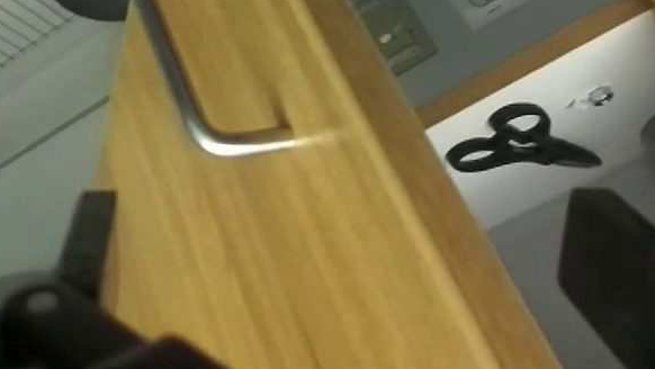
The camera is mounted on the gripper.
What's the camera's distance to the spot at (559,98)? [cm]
approximately 63.2 centimetres
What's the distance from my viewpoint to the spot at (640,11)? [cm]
approximately 56.6 centimetres
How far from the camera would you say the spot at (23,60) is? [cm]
approximately 113.2 centimetres
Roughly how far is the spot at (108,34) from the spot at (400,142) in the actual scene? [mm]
approximately 1006 millimetres
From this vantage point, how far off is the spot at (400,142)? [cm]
approximately 21.9 centimetres
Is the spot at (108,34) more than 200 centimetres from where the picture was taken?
nope
